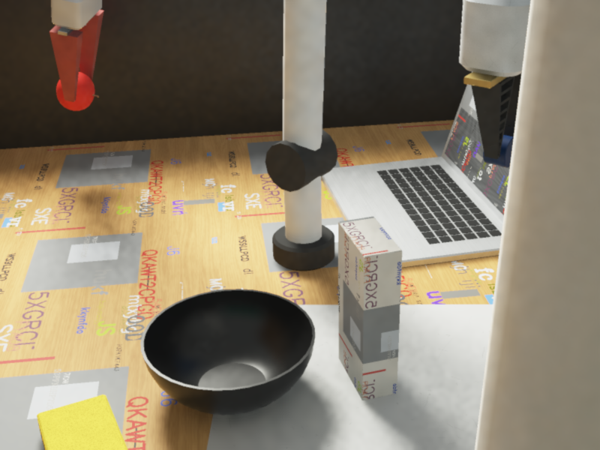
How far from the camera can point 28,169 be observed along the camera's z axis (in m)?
1.478

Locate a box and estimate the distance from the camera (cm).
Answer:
[369,306], 84.0 cm

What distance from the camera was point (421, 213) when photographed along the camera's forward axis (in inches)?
49.68

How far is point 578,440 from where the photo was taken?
406mm

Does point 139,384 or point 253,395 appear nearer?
point 253,395

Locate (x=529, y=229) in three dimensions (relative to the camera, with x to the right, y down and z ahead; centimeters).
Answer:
(9.9, 0.2, 35.8)

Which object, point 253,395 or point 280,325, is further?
point 280,325

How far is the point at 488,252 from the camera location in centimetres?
115.9

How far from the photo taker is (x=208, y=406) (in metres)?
0.826

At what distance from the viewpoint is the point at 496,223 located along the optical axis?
1227mm

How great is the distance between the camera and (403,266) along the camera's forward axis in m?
1.140

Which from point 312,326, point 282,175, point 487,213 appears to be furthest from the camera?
point 487,213

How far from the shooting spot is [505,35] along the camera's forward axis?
0.644 m

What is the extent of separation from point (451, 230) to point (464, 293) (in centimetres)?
15.1

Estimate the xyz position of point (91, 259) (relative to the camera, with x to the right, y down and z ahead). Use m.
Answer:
(-0.297, 0.050, 1.183)

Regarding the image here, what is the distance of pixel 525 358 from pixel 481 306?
67.2 cm

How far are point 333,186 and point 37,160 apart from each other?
1.830ft

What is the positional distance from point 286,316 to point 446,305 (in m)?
0.227
